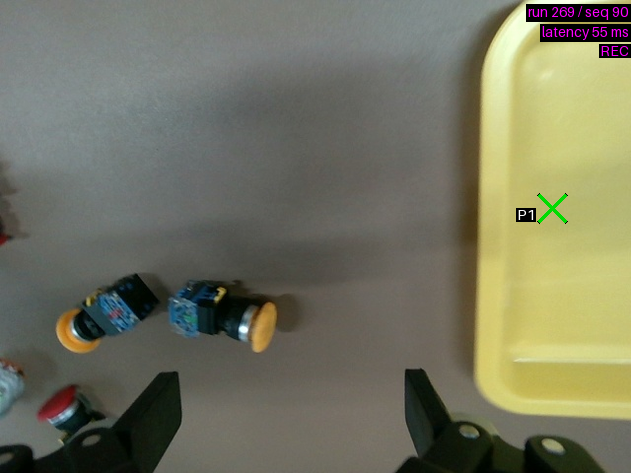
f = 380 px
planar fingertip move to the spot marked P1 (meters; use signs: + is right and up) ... [0.156, 0.070]
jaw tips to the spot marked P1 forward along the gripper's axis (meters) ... 0.076
